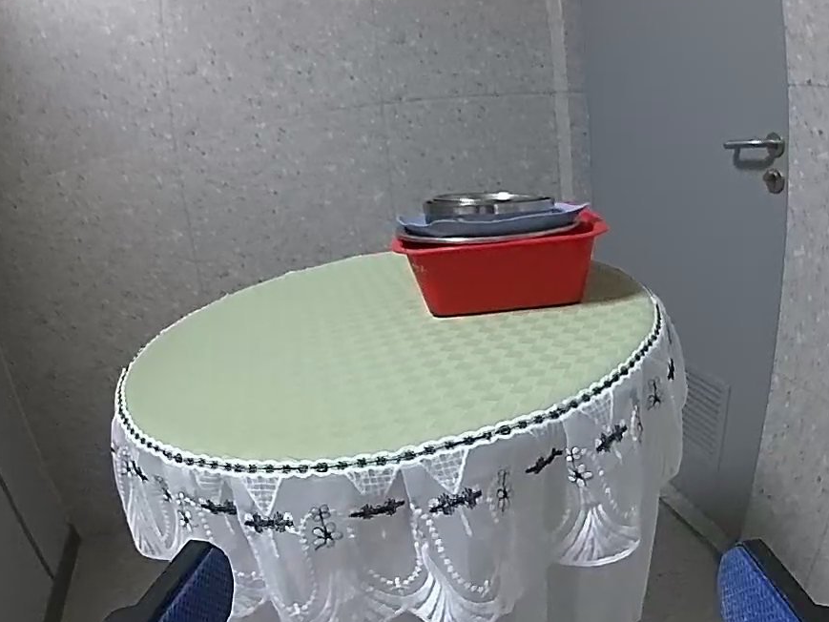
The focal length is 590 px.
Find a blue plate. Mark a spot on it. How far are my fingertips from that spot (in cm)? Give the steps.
Where the fingertips would meet: at (481, 540), depth ~ 12.9 cm
Blue plate: at (518, 222), depth ~ 55.8 cm
Ahead = object depth - fingertip depth = 55.8 - 12.9 = 42.9 cm
Right of the fingertips ~ 3.9 cm
Down from the fingertips ~ -18.7 cm
Total distance = sqrt(ahead**2 + right**2 + down**2) = sqrt(42.9**2 + 3.9**2 + (-18.7)**2) = 47.0 cm
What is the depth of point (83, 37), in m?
1.16
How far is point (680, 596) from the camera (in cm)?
137.7
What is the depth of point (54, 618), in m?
1.35
